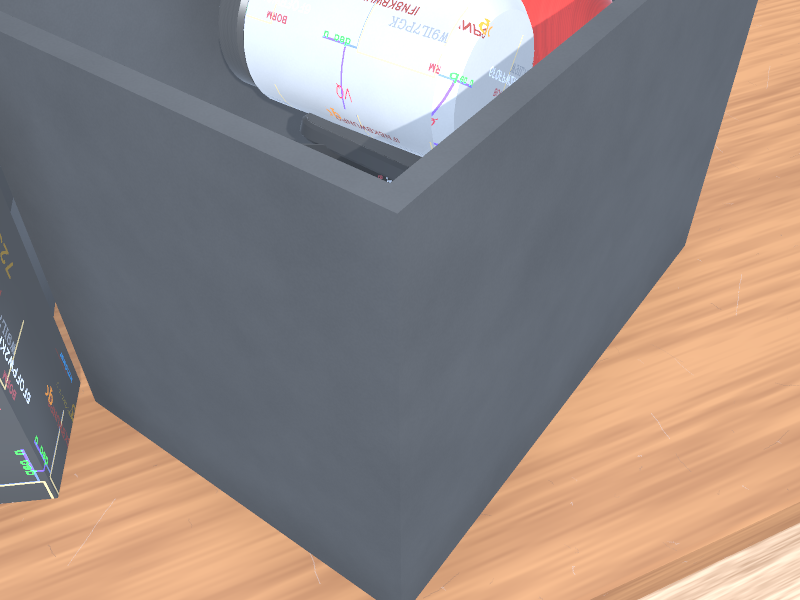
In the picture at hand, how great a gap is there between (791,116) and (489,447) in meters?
0.425

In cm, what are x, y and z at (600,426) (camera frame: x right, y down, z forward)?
(10.2, 6.5, 43.8)

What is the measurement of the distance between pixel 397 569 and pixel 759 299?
0.946 ft

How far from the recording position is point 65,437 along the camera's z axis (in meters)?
0.428

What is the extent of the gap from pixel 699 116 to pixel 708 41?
0.171 feet

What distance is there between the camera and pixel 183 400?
1.228ft

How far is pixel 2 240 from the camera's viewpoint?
367mm

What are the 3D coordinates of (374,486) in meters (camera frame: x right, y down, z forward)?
(-0.009, 0.067, 0.309)

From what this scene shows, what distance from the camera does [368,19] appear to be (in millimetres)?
325

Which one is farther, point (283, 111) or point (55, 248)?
point (283, 111)

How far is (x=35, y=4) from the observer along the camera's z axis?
32.0 cm

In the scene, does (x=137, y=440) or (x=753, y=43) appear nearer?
(x=137, y=440)

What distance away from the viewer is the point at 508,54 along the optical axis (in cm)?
33.6

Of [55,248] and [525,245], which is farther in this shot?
[55,248]

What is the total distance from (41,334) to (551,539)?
0.256 metres

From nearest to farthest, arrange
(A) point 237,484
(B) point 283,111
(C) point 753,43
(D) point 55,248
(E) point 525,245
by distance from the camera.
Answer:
(E) point 525,245 → (D) point 55,248 → (A) point 237,484 → (B) point 283,111 → (C) point 753,43

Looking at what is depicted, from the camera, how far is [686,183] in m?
0.467

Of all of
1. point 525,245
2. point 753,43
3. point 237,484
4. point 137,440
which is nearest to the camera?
point 525,245

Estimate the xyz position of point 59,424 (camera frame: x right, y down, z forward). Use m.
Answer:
(-0.167, 0.061, 0.420)

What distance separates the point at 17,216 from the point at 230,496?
189 millimetres

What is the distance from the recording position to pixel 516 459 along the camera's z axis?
1.362ft

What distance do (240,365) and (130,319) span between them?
0.068 meters

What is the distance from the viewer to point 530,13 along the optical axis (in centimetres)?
38.6
